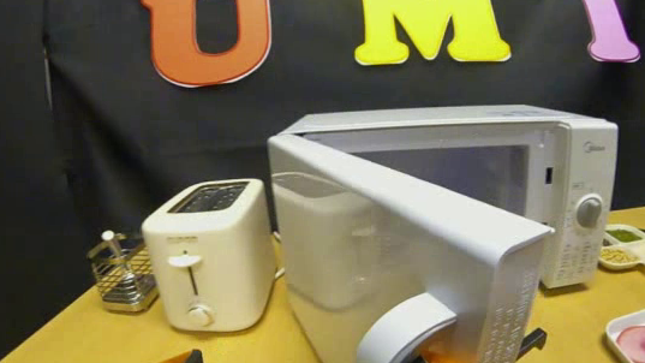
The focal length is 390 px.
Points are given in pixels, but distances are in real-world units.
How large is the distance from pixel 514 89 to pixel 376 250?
717 mm

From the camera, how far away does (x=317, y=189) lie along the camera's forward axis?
25.3 cm

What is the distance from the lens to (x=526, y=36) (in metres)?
0.702

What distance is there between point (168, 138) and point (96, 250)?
364mm

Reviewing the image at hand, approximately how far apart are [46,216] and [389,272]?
0.801 meters

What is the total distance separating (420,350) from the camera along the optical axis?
0.409 ft

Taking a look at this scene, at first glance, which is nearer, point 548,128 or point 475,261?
point 475,261

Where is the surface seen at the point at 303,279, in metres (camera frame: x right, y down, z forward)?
(-0.017, 0.100, 0.334)

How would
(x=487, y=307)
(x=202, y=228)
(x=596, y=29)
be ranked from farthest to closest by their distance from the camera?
(x=596, y=29)
(x=202, y=228)
(x=487, y=307)

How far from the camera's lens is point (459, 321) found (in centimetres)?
12.4

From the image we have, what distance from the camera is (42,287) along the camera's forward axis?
2.094ft

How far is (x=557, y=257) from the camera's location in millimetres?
398

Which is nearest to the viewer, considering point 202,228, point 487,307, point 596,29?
point 487,307

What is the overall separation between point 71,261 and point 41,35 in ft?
1.969

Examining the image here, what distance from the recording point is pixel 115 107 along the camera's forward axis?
2.372 feet

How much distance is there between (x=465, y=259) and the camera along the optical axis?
0.392 ft

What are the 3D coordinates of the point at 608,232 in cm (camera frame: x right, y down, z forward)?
(50.5, 9.6, 53.5)

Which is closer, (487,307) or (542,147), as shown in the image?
(487,307)

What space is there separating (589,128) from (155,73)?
76.1cm

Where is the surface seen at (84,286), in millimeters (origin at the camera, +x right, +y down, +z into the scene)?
(-554, 275, 740)

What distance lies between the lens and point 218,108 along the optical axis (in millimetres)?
737

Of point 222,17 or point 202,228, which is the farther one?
point 222,17

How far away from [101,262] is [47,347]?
0.500 ft
